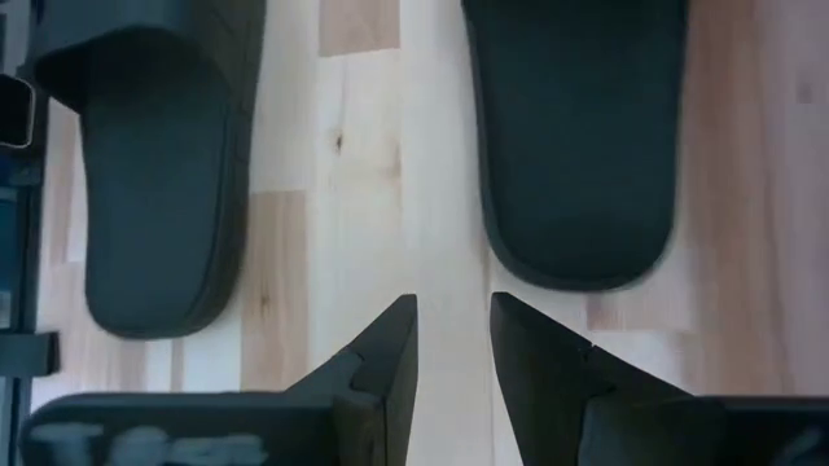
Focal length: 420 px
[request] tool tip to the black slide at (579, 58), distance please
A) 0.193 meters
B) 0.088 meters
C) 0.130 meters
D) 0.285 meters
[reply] C
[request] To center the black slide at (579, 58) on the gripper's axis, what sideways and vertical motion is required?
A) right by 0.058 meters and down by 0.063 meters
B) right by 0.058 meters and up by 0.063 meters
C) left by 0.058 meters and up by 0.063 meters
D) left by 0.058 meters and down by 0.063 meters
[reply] B
